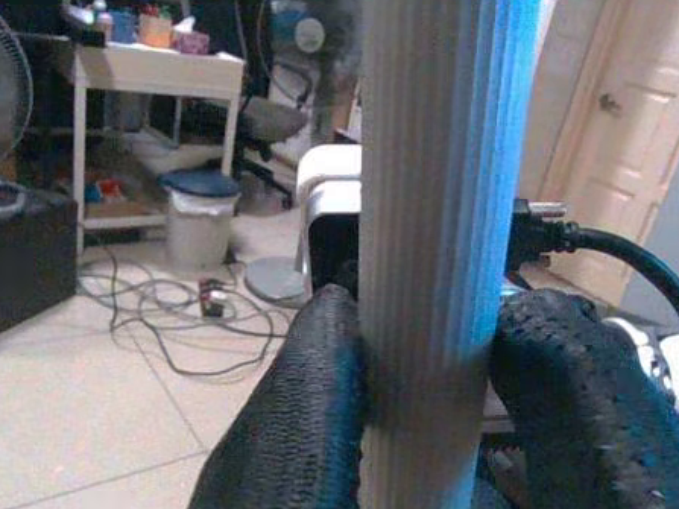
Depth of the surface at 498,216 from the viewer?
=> Approximately 8.3 cm
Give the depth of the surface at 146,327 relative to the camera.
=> Approximately 153.2 cm
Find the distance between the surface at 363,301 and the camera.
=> Approximately 8.5 cm
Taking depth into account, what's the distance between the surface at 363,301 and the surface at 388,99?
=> Approximately 2.7 cm
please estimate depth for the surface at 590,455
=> Approximately 6.4 cm
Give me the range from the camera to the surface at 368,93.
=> Approximately 8.3 cm
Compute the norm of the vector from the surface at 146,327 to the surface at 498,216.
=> Approximately 154.2 cm
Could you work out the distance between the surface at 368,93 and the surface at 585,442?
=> Approximately 5.1 cm
